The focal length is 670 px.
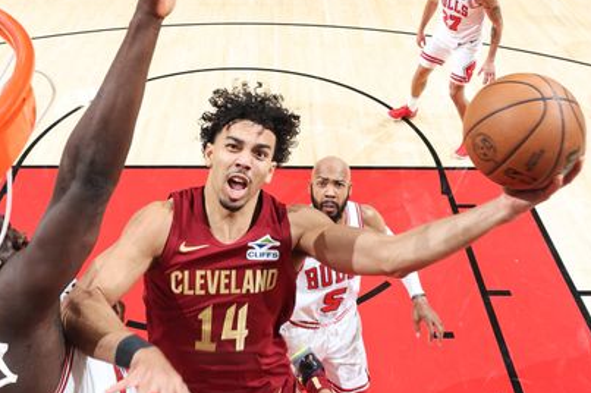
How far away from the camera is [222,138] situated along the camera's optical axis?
7.80 ft

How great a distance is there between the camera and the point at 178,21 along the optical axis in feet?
24.6

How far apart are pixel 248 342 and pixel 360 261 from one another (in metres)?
0.51

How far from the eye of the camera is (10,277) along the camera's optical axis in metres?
1.56

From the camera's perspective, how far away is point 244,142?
233 centimetres

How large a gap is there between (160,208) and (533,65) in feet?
18.0

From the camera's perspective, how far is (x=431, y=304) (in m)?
4.00

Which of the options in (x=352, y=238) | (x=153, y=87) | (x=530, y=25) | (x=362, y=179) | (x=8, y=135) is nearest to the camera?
(x=8, y=135)

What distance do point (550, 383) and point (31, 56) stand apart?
9.93 feet

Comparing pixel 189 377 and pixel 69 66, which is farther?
pixel 69 66

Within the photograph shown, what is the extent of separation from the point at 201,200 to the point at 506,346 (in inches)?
86.1

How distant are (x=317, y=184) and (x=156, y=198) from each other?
1851 mm

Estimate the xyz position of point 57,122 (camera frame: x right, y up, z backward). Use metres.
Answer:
(-2.02, 0.63, -5.55)

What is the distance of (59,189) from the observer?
4.97 ft

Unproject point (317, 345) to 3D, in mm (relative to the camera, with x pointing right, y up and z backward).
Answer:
(97, -695, -3123)

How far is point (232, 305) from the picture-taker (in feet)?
7.50

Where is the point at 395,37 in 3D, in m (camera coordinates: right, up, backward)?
(1.07, 1.73, -7.39)

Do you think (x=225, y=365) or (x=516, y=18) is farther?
(x=516, y=18)

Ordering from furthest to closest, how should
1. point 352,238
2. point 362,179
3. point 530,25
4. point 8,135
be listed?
point 530,25 > point 362,179 > point 352,238 > point 8,135

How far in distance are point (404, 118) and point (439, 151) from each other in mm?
560

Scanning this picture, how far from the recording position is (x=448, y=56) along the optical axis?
552 centimetres

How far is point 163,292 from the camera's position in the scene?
2.30 metres

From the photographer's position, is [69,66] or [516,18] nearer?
[69,66]
